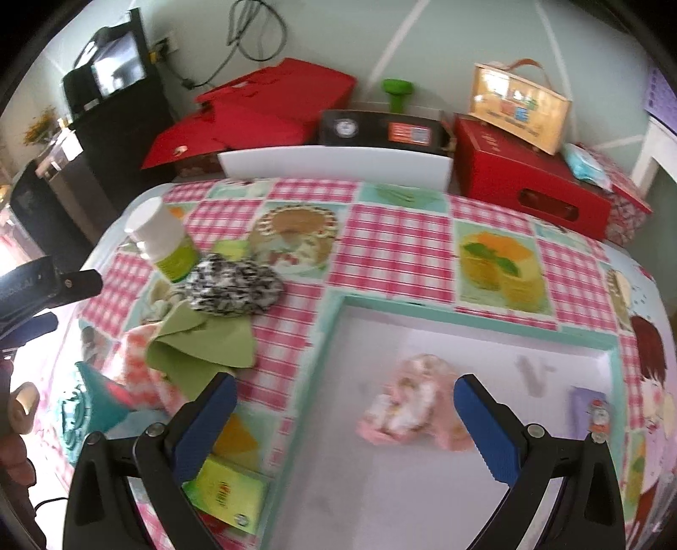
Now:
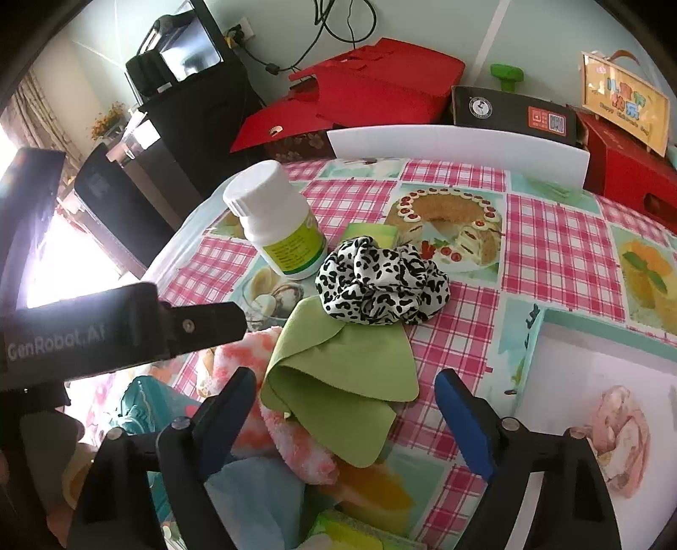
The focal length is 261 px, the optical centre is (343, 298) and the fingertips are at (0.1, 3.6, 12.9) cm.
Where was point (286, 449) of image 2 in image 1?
[165, 398]
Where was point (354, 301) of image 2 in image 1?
[209, 299]
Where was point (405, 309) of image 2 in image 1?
[242, 303]
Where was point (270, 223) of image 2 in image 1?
[157, 246]
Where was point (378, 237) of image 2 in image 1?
[233, 250]
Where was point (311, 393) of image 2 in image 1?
[180, 362]
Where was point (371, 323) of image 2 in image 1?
[225, 315]
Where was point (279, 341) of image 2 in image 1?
[159, 328]
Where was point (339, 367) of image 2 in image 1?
[199, 344]
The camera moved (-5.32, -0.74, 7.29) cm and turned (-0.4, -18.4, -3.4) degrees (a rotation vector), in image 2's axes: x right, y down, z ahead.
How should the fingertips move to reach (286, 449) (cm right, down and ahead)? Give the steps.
Same point in image 1: (165, 398)
Lens distortion: large, but it mostly cancels out here
With the camera's turn undone = (165, 398) rotated by (0.4, 18.4, 3.4) degrees = (264, 375)
Shift in y = 375 - 449 = -74 px
Pixels from centre = 375 - 298 = 77 px
Depth = (focal length * move down - pixels from centre * move ahead) / shift = (261 * (-0.74) - 77 * 7.29) / (-74) = (-193.14 - 561.33) / (-74) = -754.47 / (-74) = 10.2 cm
Right of the camera ≈ -2.6 cm
Down from the camera ≈ 6.8 cm
Offset = (right, down, depth) - fingertips = (-2.6, 6.8, 10.2) - (0.1, 3.6, 12.9) = (-2.7, 3.2, -2.7) cm
Between the fingers? no
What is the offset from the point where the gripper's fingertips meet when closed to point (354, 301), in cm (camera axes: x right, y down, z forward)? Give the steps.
Same point in image 1: (209, 299)
Lens distortion: too large to triangulate
Depth ≈ 15.8 cm
Right of the camera = (x - centre x) * depth / focal length = (354 - 343) * 15.8 / 261 = 0.7 cm
Down from the camera = (y - centre y) * depth / focal length = (301 - 298) * 15.8 / 261 = 0.2 cm
Offset = (right, down, depth) - fingertips = (0.7, 0.2, 15.8) - (0.1, 3.6, 12.9) = (0.6, -3.4, 2.9) cm
Between the fingers? no
